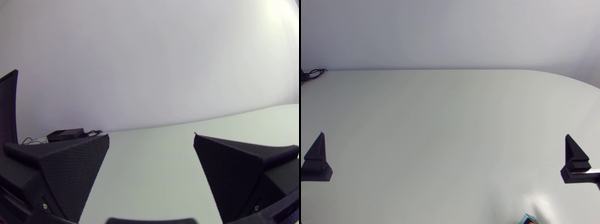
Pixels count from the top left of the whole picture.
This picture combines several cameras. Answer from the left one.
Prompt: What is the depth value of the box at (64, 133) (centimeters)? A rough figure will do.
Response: It's roughly 73 centimeters from the lens.

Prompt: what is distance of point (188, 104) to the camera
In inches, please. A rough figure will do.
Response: Looks like 30 inches.

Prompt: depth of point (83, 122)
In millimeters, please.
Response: Close to 856 millimeters.

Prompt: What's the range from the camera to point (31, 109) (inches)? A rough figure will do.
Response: The camera is 35 inches from point (31, 109).

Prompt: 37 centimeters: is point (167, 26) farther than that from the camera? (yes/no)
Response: yes

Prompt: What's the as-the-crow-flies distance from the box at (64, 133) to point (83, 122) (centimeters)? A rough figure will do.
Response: Around 16 centimeters.

